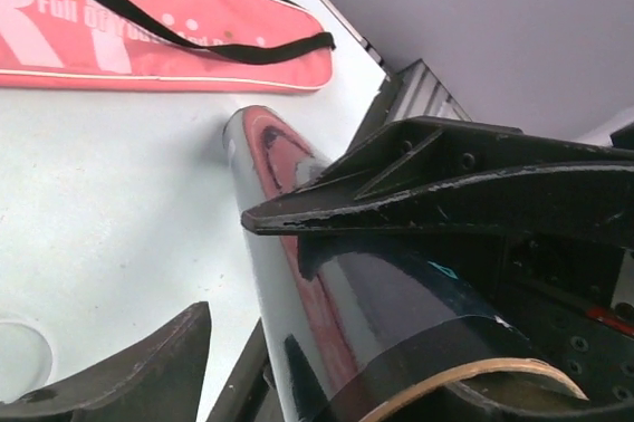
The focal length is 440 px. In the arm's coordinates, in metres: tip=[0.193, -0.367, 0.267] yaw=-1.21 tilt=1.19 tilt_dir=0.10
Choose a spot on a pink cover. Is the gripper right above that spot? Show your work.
Pink cover: pixel (3, 31)
Spot straight below the gripper: (288, 301)
Offset right in the image: about -0.112 m
Offset up in the image: about 0.227 m
Image right, in the arm's axes = (cos(yaw), sin(yaw)) = (cos(-1.21), sin(-1.21)) = (0.353, -0.936)
Image up, in the arm's axes = (-sin(yaw), cos(yaw)) = (0.936, 0.353)
Move = offset right * image right + offset up * image up = -0.112 * (0.353, -0.936) + 0.227 * (0.936, 0.353) = (0.173, 0.185) m
Goal = tip + move = (0.193, -0.367) + (0.173, 0.185) = (0.366, -0.182) m
Length of the move = sqrt(0.173^2 + 0.185^2) = 0.253 m
Lined up (within 0.02 m)? 0.253 >= 0.02, so no
